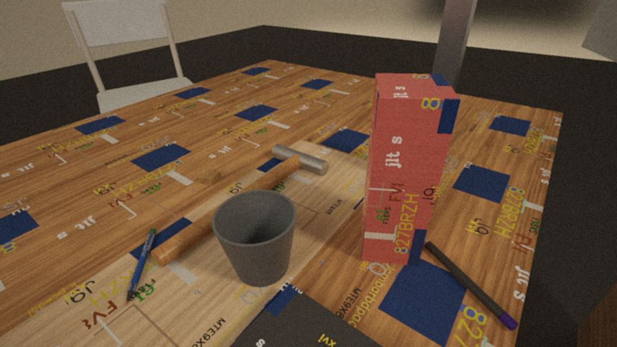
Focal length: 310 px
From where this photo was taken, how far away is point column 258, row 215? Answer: roughly 38.5 centimeters
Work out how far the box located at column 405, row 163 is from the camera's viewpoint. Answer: roughly 29.9 centimeters
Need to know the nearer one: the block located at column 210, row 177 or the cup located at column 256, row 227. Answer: the cup
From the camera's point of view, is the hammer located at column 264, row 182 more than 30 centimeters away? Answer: yes
